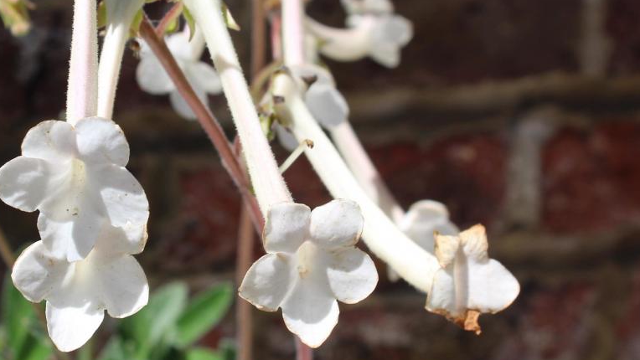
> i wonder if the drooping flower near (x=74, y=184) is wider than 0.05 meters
nope
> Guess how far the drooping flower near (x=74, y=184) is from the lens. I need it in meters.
0.290 meters
